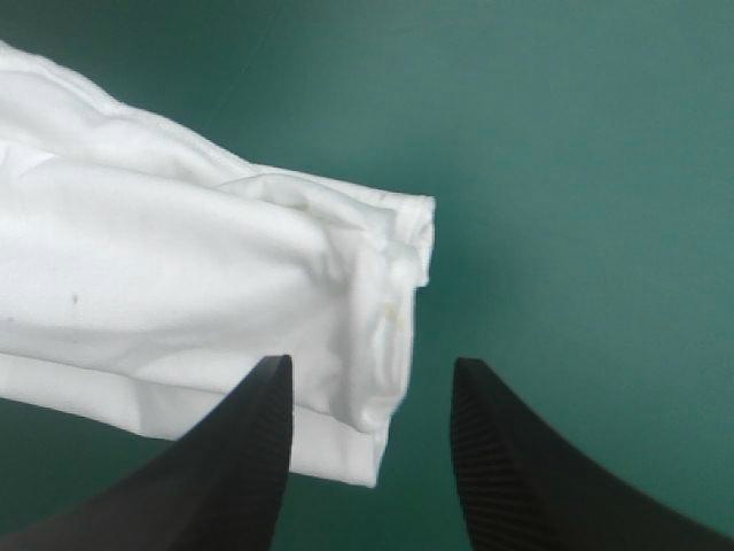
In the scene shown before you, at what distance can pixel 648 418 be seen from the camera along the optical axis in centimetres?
23.1

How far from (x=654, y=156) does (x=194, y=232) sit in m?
0.171

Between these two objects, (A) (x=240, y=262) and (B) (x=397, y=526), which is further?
(B) (x=397, y=526)

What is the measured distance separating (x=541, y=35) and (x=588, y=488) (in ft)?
0.601

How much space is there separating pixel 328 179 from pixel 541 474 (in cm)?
16.2

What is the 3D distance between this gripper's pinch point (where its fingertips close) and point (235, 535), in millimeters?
49

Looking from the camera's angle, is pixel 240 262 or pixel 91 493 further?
pixel 91 493

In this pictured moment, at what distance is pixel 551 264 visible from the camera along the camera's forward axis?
0.740ft

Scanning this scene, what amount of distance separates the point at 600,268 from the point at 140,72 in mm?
198

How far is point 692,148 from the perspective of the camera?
0.216 metres

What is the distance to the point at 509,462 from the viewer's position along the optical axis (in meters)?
0.081

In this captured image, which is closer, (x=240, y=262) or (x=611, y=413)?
(x=240, y=262)

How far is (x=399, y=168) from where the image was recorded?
0.224 metres

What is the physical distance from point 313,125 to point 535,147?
0.285 feet

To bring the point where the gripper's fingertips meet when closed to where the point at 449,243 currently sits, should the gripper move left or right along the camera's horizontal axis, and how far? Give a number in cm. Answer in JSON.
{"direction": "right", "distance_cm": 3.2}

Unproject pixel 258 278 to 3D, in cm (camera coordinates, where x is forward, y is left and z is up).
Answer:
(18.5, 3.5, -1.0)

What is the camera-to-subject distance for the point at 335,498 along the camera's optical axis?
244 mm

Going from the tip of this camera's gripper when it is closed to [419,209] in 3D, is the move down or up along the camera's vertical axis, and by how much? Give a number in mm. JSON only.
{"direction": "up", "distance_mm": 46}

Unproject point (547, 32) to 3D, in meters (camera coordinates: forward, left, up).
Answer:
(0.214, -0.068, 0.081)

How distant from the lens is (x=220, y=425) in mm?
89

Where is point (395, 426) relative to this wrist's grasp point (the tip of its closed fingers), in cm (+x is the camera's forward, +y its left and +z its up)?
(11.6, -1.1, -4.2)

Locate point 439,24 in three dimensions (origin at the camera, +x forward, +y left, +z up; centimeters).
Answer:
(21.6, -2.8, 8.5)

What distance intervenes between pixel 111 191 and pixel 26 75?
80mm

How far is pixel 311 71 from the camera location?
222 mm

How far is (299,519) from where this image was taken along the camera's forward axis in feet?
0.807
